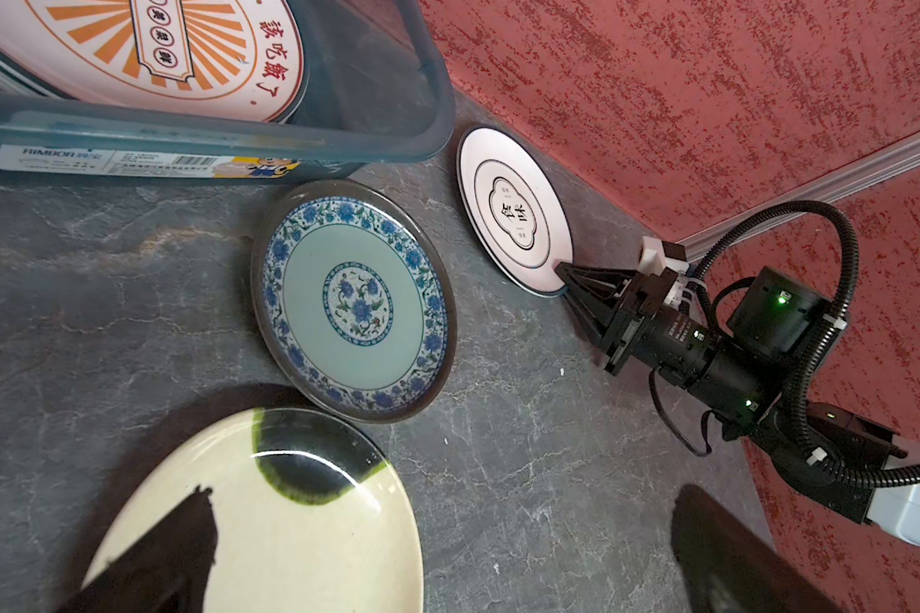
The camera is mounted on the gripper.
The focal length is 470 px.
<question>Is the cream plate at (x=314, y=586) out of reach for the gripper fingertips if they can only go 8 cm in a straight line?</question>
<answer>yes</answer>
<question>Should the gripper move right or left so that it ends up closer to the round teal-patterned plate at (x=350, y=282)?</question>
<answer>left</answer>
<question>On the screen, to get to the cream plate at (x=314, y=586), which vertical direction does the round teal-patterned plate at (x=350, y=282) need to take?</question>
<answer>down</answer>
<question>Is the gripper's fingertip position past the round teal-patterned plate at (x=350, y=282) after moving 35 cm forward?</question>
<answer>yes</answer>
